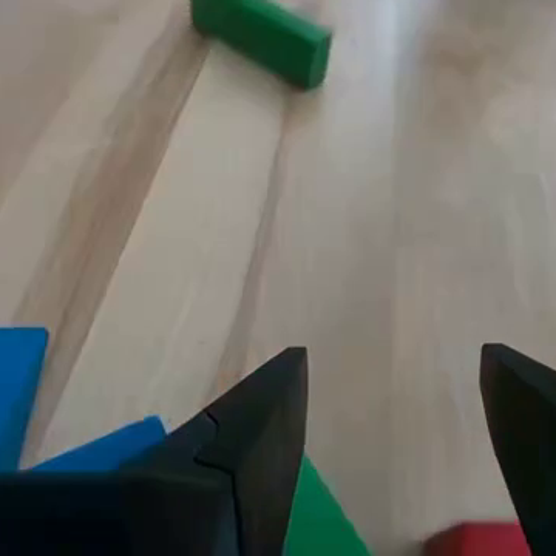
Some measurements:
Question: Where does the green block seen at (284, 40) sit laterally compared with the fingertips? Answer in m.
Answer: Estimate: 0.039 m left.

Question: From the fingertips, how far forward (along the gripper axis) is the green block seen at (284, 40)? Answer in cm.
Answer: Around 15.6 cm to go.

